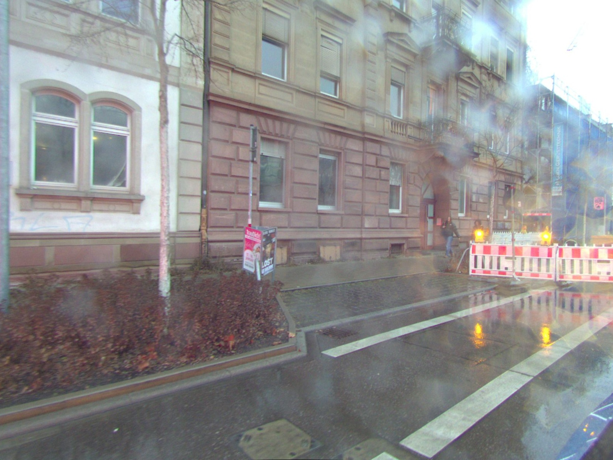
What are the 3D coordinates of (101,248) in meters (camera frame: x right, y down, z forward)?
(-4.40, 0.39, 8.08)

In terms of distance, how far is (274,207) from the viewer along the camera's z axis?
10973 mm

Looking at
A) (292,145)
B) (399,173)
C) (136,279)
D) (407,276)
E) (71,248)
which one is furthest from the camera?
(399,173)

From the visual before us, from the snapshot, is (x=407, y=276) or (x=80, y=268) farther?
(x=407, y=276)

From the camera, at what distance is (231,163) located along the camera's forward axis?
9992 millimetres

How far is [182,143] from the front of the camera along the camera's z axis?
9130 millimetres

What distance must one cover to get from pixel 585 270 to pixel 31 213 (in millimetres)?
13160

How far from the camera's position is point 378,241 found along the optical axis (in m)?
14.0

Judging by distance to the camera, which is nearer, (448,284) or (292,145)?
(448,284)

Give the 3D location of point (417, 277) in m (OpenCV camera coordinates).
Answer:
(3.02, 1.25, 10.47)

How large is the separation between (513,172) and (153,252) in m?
20.8

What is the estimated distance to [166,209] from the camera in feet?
29.6

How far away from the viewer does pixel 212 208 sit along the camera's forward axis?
9711 millimetres

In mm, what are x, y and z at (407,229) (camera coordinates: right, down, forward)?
(4019, -18, 15222)

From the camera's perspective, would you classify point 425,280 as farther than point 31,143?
Yes

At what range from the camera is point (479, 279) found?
10801mm

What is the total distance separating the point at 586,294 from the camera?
402 inches

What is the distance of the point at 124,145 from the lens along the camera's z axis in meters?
8.52

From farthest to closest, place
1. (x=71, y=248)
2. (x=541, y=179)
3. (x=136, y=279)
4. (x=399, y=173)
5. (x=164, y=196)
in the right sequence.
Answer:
(x=541, y=179)
(x=399, y=173)
(x=164, y=196)
(x=71, y=248)
(x=136, y=279)

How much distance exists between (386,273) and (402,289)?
1.62m

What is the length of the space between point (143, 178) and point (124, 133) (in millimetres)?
1061

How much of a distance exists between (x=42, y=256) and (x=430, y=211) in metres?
15.1

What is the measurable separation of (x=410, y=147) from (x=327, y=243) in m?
5.72
